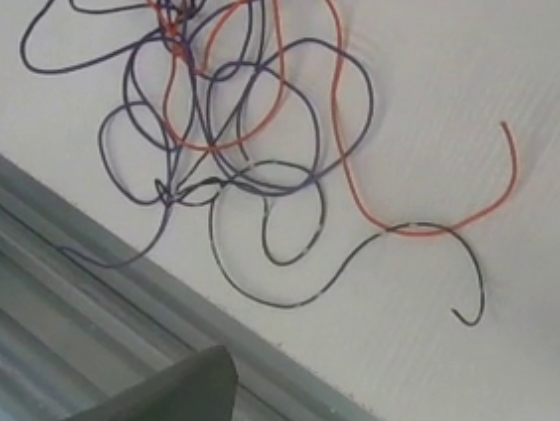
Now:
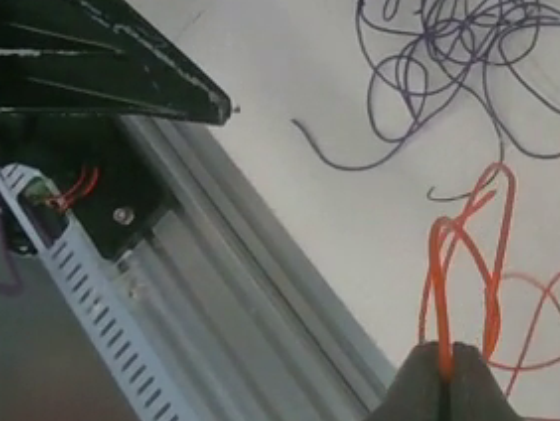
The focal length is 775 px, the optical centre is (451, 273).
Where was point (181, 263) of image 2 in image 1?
[3, 303]
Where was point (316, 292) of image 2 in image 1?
[145, 278]
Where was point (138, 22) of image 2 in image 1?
moved
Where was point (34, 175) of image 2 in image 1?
out of view
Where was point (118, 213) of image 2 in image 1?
out of view
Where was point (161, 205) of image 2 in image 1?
out of view
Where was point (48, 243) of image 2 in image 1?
out of view
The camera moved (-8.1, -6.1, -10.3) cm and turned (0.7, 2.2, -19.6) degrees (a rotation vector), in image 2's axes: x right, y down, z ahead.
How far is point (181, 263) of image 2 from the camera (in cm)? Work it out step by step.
In image 1: (3, 303)
Lens distortion: too large to triangulate
Depth ≈ 53.8 cm
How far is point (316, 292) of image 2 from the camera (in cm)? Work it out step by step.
In image 1: (145, 278)
Lens distortion: small
Corrected for the turn = (145, 278) rotated by (-0.7, -2.2, 19.6) degrees = (126, 178)
Disparity in x = 126 − 316 = -190 px
Pixels from centre = 126 − 451 = -325 px
Depth = (focal length × move right − pixels from centre × move ahead) / disparity = (775 × (-8.1) − (-325) × (-10.3)) / (-190) = (-6277.5 − 3347.5) / (-190) = -9625 / (-190) = 50.7 cm
